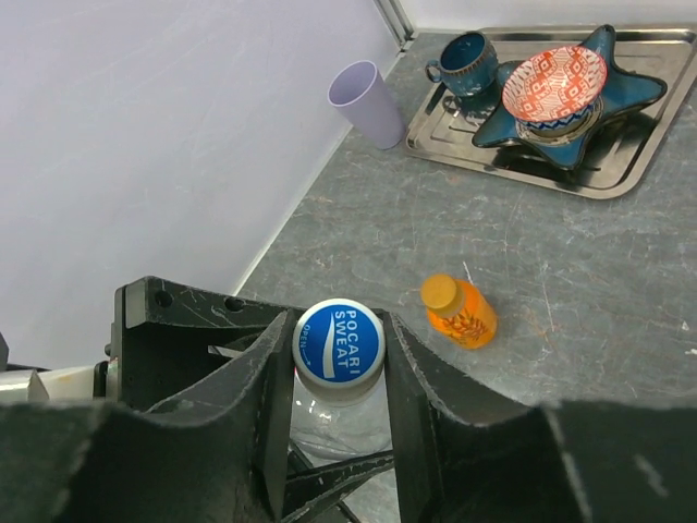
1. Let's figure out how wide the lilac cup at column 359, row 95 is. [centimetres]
Approx. 7.1 centimetres
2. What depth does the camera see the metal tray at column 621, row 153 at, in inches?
Approx. 20.0 inches
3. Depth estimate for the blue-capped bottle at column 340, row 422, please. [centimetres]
Approx. 16.5 centimetres
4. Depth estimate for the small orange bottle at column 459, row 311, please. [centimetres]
Approx. 43.6 centimetres
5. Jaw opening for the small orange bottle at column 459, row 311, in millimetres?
Approx. 59 millimetres
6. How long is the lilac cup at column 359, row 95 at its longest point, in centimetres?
Approx. 14.1 centimetres
